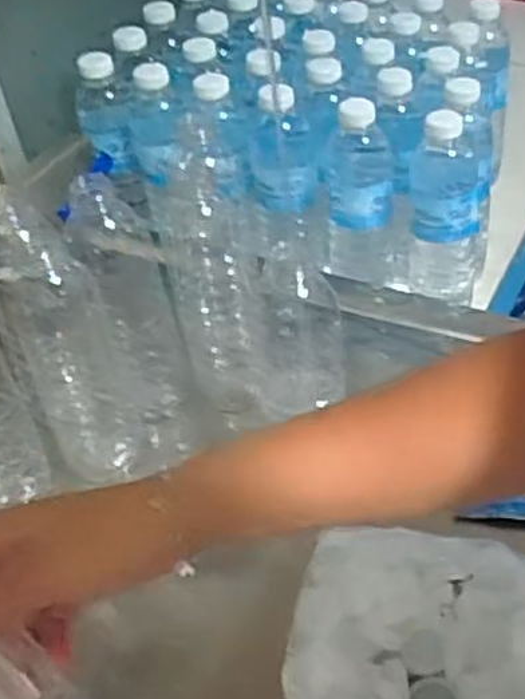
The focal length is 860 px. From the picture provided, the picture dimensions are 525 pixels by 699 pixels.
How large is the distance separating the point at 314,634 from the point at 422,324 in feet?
1.097

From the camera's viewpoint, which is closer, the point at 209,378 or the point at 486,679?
the point at 486,679

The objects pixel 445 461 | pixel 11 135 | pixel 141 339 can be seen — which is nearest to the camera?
pixel 445 461

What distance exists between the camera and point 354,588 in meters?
0.523

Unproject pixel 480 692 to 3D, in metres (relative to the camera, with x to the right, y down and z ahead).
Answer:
(0.128, 0.202, 0.487)

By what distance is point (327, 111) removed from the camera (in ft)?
2.607

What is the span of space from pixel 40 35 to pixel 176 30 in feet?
0.515

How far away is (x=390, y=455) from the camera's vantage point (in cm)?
40.7

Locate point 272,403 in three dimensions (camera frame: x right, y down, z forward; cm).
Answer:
(0.8, 3.7, 58.3)

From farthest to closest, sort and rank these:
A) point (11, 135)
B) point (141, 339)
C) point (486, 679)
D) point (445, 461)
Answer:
point (11, 135)
point (141, 339)
point (486, 679)
point (445, 461)

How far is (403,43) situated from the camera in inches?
32.68

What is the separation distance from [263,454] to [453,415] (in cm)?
9.3

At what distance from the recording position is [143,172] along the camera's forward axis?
0.857 m

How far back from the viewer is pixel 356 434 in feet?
1.339

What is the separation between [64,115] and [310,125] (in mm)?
248

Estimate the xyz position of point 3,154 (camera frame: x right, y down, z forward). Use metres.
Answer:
(-0.227, -0.173, 0.805)

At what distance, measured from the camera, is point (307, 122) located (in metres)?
0.800

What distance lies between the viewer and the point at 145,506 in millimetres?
391

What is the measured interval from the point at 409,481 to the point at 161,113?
527 mm

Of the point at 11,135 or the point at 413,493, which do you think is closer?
the point at 413,493

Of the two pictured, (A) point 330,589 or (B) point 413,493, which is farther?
(A) point 330,589

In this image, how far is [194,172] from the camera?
0.810 meters

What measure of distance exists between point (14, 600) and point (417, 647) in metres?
0.253
